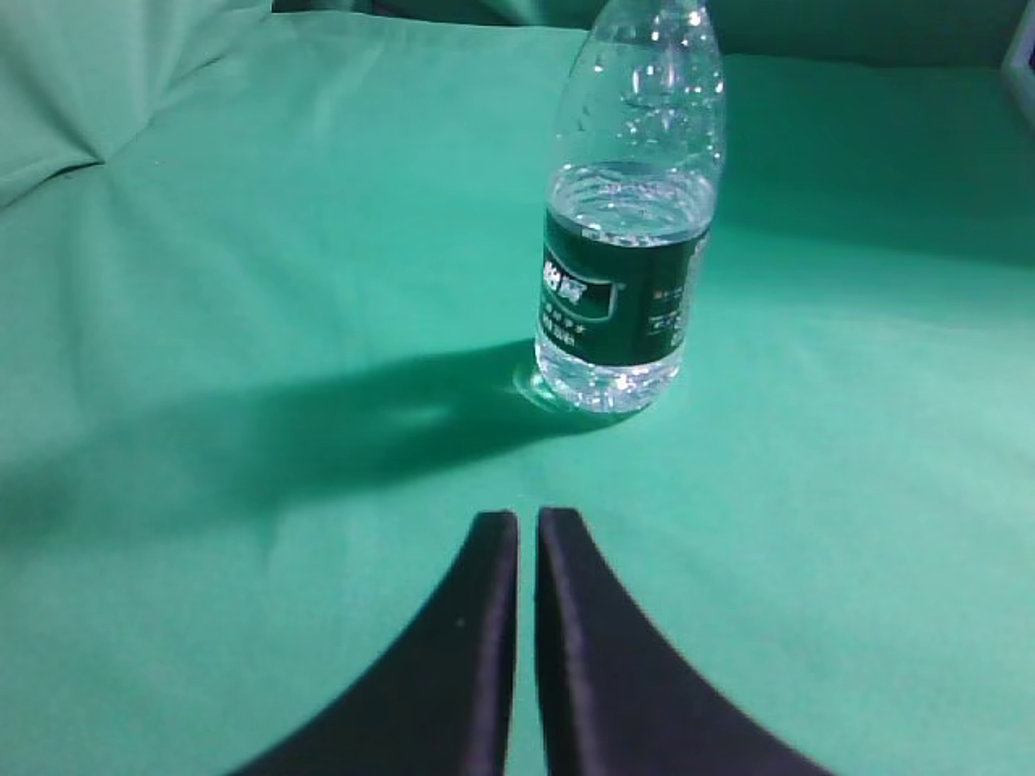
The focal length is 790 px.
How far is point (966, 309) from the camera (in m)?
0.393
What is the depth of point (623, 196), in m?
0.255
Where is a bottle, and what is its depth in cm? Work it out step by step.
Location: (641, 113)
Edge pixels: (549, 194), (711, 214)
Apparent span = √((711 − 549)² + (214 − 194)²) = 163 px
Actual span ≈ 5.5 cm
Distance from the camera = focal length × actual span / apparent span = 790 × 5.5 / 163 = 26.7 cm
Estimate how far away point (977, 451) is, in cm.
31.7
